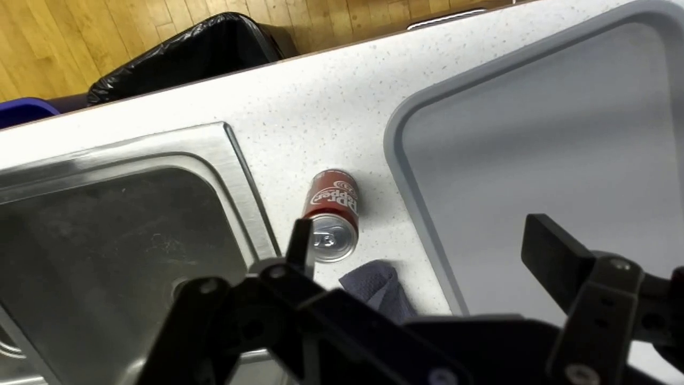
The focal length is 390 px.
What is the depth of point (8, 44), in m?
1.319
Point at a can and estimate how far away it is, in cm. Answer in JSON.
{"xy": [331, 207], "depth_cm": 35.2}
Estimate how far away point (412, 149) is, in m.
0.420
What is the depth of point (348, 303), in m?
0.094
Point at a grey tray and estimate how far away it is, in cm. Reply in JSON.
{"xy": [545, 134], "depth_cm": 40.9}
